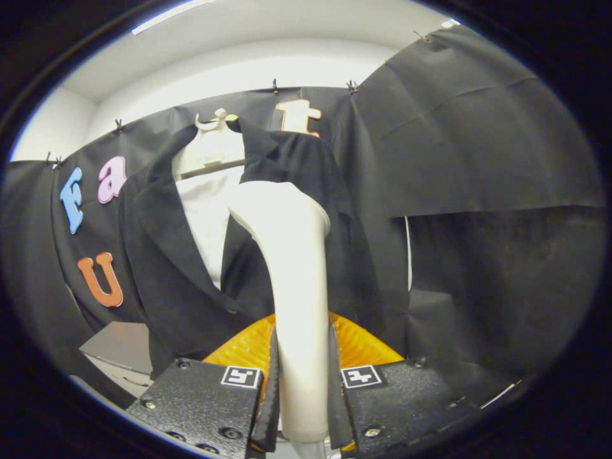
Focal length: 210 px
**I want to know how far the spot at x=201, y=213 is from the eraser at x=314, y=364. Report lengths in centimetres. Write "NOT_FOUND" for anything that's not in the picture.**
NOT_FOUND

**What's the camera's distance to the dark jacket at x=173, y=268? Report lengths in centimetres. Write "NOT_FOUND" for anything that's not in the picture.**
Depth: 24.8 cm.

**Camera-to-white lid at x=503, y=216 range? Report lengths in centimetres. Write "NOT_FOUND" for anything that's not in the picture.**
NOT_FOUND

